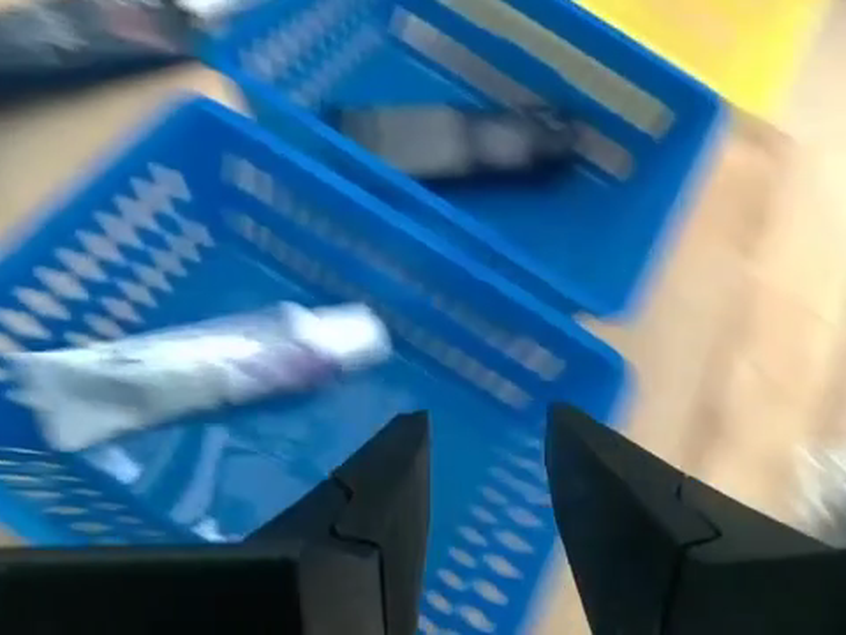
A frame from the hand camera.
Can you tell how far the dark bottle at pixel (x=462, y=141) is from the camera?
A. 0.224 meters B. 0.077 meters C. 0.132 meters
A
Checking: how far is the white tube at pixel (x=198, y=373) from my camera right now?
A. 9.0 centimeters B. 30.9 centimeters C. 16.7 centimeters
C
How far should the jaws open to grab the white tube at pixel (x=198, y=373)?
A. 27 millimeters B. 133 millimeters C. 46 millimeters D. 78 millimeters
A
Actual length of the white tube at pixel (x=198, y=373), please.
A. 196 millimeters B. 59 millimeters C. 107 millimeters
C
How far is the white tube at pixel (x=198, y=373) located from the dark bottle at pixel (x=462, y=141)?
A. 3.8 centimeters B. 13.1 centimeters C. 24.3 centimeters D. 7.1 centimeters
B
